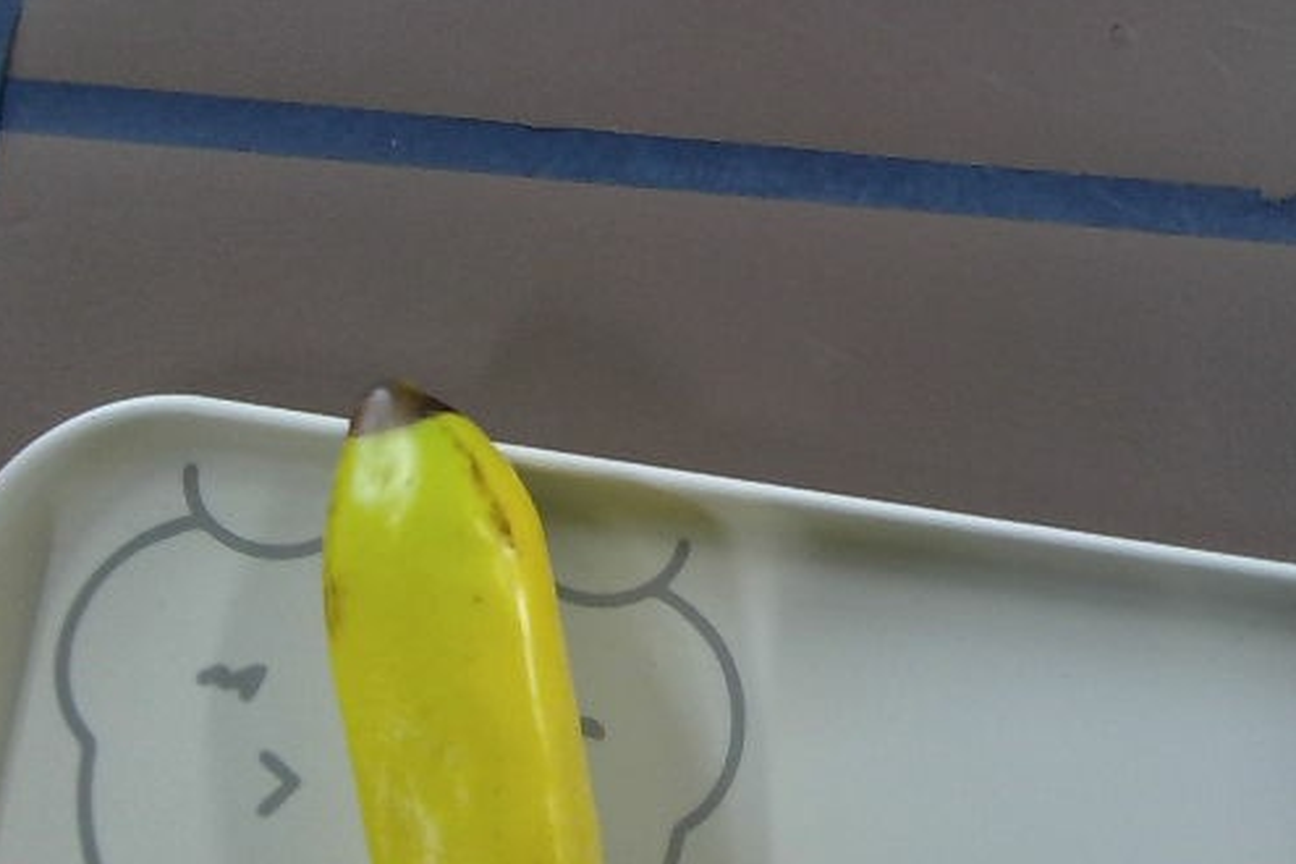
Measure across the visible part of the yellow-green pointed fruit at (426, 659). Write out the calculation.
True size ≈ 3.2 cm
Edges: (336, 677), (562, 633)
Apparent size = √((562 - 336)² + (677 - 633)²) = 230 px
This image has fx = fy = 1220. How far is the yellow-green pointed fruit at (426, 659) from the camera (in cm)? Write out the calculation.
Distance = focal length · true size / apparent size = 1220 · 3.2 / 230 = 17.0 cm
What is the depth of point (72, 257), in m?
0.21
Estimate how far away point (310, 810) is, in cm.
19.8
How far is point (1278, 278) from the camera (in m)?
0.22
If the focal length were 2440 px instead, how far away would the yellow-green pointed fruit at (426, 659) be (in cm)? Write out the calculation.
Distance = focal length · true size / apparent size = 2440 · 3.2 / 230 = 33.9 cm
